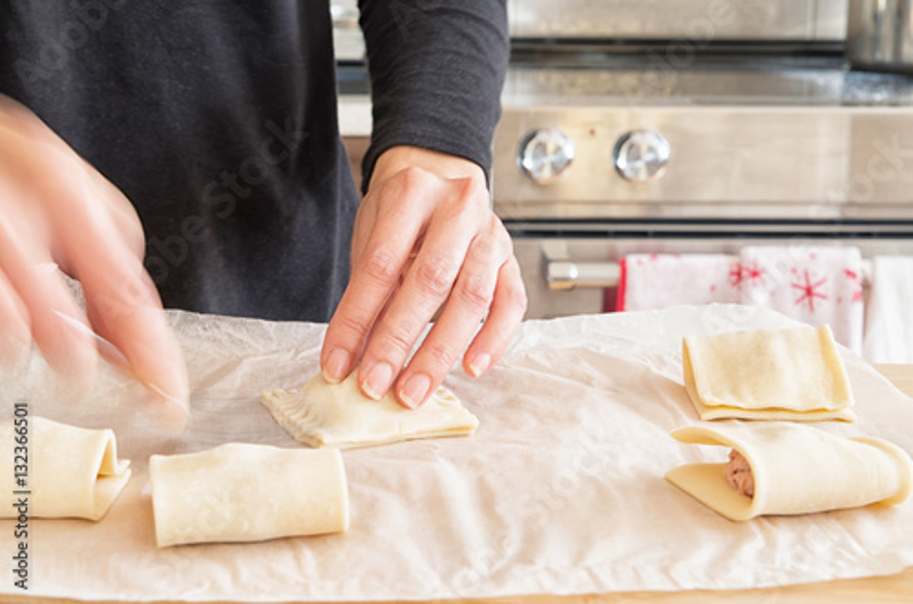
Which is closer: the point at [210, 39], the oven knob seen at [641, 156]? the point at [210, 39]
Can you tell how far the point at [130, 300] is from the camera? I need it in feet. 3.4 feet
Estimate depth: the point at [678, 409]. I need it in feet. 3.9 feet
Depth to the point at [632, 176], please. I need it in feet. 5.4 feet
